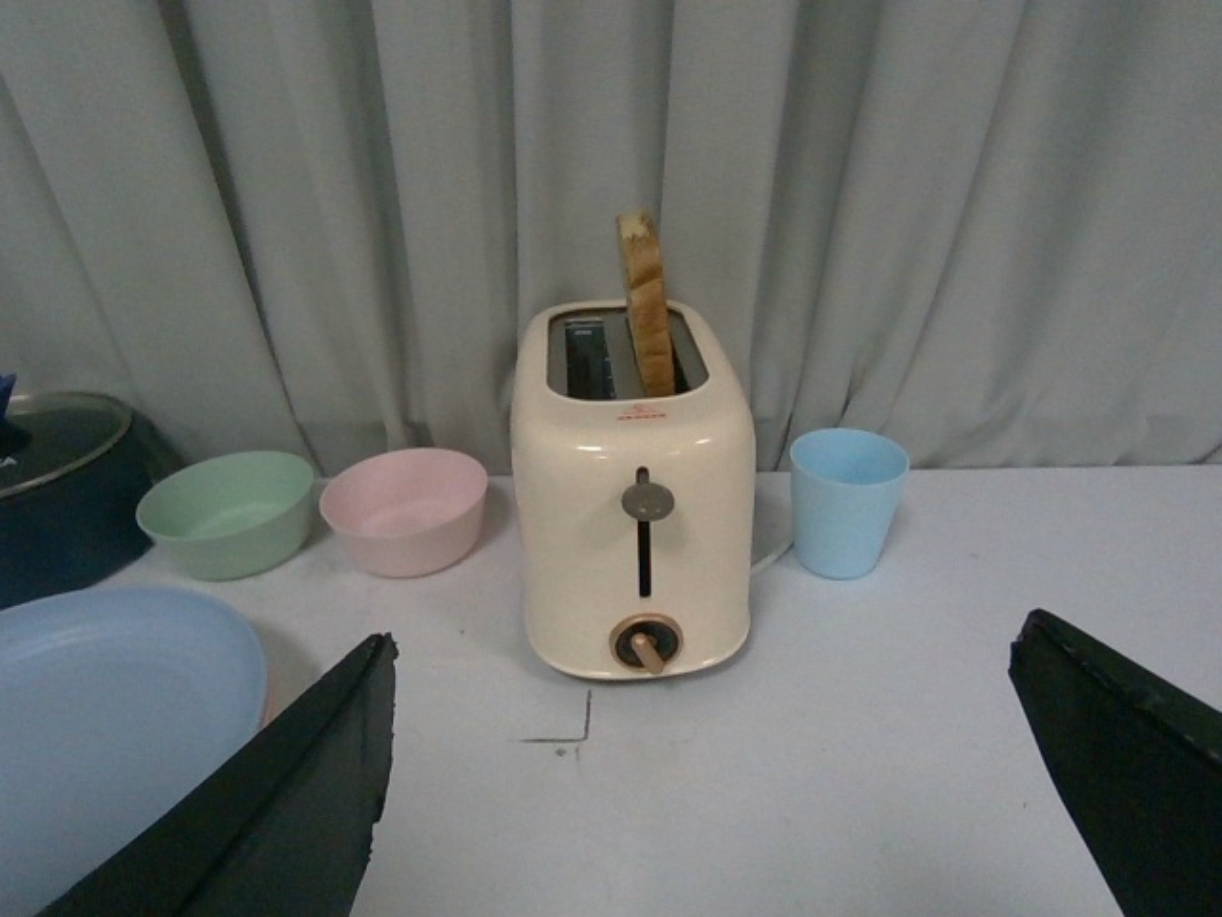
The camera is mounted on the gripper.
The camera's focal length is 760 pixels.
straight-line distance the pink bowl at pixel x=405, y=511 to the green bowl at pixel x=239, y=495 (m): 0.13
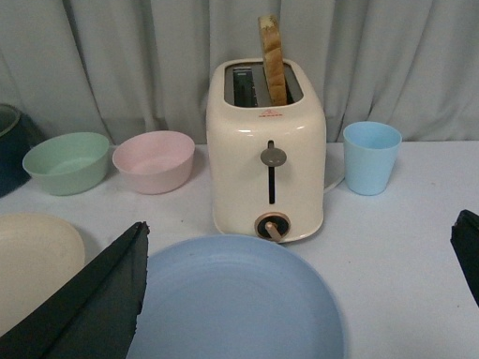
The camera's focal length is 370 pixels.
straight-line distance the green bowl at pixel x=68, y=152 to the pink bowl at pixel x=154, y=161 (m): 0.14
